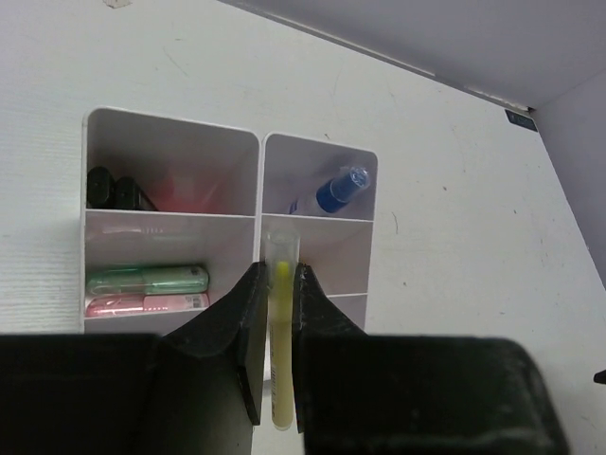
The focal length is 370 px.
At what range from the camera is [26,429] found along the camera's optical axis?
2.9cm

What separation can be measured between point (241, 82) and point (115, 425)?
17.15 inches

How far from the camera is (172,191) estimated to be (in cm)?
26.5

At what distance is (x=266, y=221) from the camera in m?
0.240

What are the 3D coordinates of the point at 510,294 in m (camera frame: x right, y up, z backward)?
(0.309, -0.091, -0.529)

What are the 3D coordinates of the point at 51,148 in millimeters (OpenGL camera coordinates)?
(-196, 66, -295)

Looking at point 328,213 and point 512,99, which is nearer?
point 328,213

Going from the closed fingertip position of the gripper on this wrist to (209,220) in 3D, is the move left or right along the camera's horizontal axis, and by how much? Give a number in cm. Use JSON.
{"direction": "left", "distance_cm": 4.5}

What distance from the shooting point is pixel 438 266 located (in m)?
0.474

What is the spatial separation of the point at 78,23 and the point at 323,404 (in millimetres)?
433

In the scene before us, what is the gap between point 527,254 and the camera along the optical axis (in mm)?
592

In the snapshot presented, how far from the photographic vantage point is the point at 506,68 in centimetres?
70.5

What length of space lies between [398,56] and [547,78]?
0.357 meters

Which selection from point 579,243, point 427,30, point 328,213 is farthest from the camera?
point 579,243

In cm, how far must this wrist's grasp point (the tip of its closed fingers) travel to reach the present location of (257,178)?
9.5

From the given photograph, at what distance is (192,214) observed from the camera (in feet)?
0.688

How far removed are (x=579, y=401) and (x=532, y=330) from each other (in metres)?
0.117

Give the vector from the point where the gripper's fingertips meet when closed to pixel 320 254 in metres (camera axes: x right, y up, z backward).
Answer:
(0.027, -0.004, -0.181)

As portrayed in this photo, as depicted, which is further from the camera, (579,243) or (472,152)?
(579,243)

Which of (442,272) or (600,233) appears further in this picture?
(600,233)

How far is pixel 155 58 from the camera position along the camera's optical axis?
375mm

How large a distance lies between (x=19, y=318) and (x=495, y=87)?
86.0cm

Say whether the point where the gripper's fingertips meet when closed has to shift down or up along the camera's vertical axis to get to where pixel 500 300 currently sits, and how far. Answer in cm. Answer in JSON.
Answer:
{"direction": "down", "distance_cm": 8.0}

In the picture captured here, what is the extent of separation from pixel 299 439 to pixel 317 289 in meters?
0.054

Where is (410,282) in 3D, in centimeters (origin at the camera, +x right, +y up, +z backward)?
(13.5, -6.1, -43.9)

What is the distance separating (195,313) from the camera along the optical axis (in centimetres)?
21.7

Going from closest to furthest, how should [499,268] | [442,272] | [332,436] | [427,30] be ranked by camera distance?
[332,436], [442,272], [499,268], [427,30]
